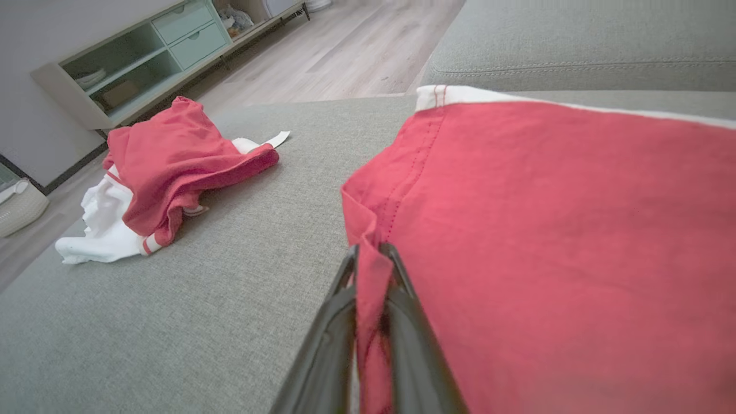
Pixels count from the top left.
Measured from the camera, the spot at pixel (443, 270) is 13.4 cm away.
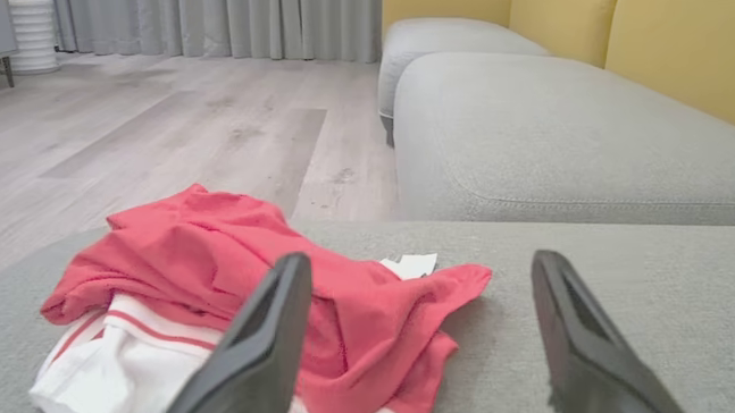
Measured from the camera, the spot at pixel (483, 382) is 26.0 cm away.
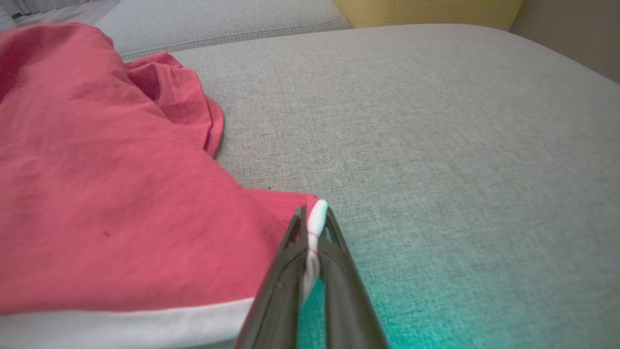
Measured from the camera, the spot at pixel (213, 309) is 8.2 cm away.
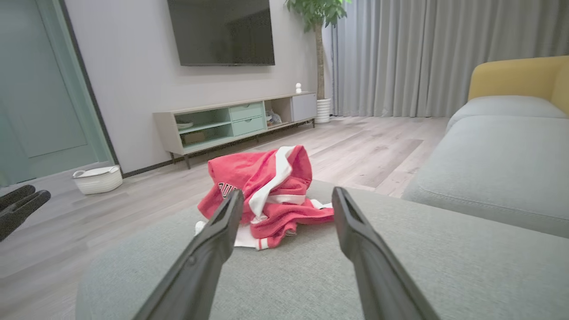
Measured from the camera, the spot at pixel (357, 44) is 346.7 cm away.
